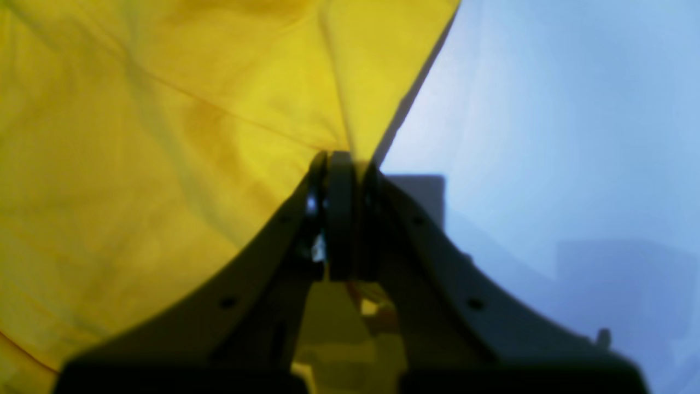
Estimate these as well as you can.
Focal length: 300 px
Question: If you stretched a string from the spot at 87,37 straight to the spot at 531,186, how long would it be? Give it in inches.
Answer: Roughly 8.1 in in a straight line.

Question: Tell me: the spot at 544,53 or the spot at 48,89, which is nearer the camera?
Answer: The spot at 544,53 sits closer.

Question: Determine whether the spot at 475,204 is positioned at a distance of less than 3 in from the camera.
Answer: no

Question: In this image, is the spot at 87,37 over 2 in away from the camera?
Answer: yes

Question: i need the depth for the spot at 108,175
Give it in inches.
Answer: 5.7 in, roughly.

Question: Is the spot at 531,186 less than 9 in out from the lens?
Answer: yes

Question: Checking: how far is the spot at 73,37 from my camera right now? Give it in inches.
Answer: Maybe 5.4 in.

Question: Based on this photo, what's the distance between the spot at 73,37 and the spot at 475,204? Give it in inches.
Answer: Approximately 7.7 in.

